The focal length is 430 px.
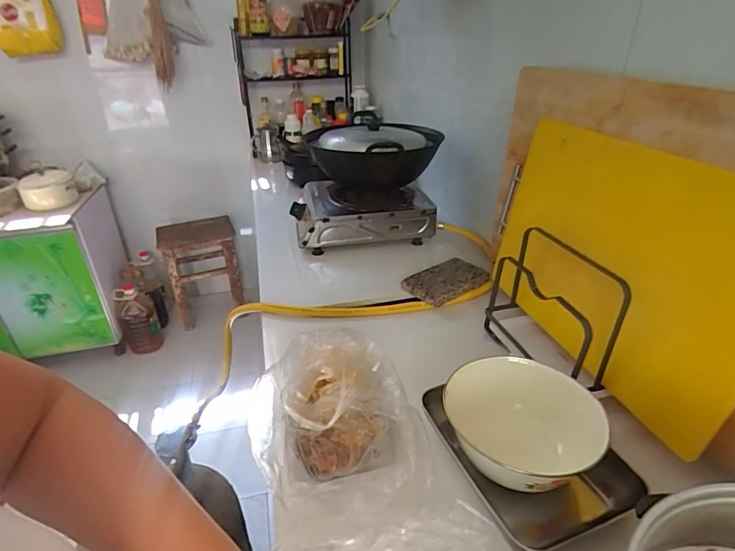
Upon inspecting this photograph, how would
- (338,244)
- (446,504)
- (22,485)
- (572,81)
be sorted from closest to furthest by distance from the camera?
(22,485) < (446,504) < (572,81) < (338,244)

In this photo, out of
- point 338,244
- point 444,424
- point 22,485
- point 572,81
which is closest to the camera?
point 22,485

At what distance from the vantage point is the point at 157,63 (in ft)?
5.95

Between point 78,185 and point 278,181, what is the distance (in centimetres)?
88.3

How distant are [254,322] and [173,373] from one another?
1.434ft

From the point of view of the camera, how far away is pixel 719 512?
14.43 inches

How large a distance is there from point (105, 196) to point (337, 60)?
126.4 centimetres

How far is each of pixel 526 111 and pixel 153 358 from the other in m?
1.95

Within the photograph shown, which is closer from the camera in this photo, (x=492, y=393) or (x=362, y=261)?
(x=492, y=393)

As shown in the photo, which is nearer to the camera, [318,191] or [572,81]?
[572,81]

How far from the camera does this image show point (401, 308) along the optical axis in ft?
3.02

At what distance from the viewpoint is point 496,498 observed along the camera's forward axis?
587 millimetres

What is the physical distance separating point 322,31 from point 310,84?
24.8cm

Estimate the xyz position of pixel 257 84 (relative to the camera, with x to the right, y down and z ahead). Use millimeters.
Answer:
(-500, -874, 1943)

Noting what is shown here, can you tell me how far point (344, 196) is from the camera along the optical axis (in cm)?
119.6

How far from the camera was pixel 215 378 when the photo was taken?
6.543 feet

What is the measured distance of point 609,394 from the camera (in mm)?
684

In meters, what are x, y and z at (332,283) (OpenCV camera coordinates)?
(-0.096, 0.022, 1.172)

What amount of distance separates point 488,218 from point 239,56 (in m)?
1.34

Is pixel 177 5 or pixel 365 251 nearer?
pixel 365 251

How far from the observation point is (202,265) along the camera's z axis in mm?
2447

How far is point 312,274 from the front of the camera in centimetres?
115.9

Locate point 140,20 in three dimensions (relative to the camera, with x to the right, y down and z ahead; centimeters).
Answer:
(-93.9, -105.5, 174.1)
